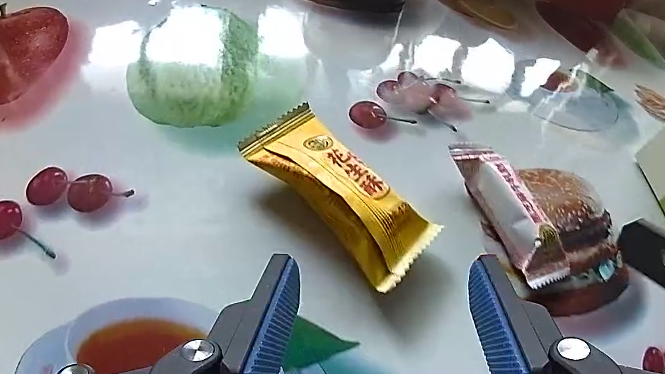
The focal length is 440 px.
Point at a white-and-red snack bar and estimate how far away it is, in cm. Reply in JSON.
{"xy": [515, 212], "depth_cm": 18.0}
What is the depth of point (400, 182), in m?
0.192
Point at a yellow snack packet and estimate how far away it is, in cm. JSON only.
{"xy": [344, 191], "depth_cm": 15.6}
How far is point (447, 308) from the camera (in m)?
0.161
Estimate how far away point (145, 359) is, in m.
0.115
